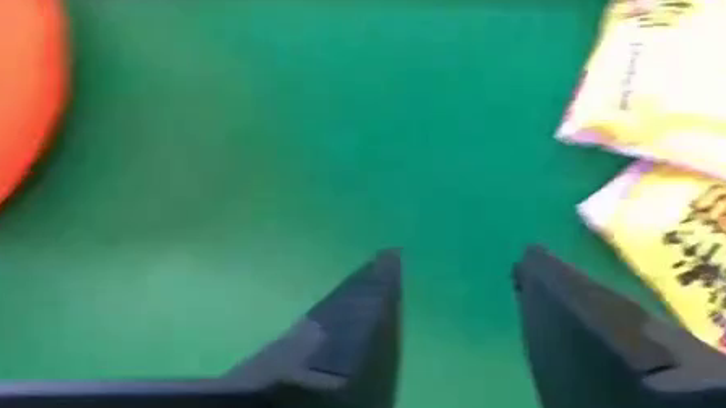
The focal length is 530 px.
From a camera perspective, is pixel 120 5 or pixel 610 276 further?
pixel 120 5

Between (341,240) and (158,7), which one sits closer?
(341,240)

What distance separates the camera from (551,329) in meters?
0.082

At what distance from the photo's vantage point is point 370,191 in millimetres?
211

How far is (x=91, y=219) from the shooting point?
244 mm

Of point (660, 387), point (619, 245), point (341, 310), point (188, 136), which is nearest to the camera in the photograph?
point (660, 387)

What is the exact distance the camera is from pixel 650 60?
17.9 centimetres

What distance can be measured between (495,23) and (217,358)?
176 millimetres

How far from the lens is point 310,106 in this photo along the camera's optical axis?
0.724 ft

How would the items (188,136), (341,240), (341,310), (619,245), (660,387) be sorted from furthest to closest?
1. (188,136)
2. (341,240)
3. (619,245)
4. (341,310)
5. (660,387)

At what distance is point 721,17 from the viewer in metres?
0.172

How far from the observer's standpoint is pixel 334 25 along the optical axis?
0.723 feet

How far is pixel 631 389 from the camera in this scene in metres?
0.058

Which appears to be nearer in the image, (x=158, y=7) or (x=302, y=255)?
(x=302, y=255)

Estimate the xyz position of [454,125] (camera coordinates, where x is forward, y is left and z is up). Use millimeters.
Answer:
(204, -37, 31)

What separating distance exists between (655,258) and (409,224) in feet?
0.296

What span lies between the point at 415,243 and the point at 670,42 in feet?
0.394

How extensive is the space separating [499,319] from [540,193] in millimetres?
50

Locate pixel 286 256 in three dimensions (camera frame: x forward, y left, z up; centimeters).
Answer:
(21.9, 3.0, -2.1)

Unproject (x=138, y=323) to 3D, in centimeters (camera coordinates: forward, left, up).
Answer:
(23.4, 9.4, -5.0)

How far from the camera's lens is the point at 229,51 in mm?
233

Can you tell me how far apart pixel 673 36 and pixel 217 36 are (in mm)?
186

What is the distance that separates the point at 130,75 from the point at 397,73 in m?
0.123
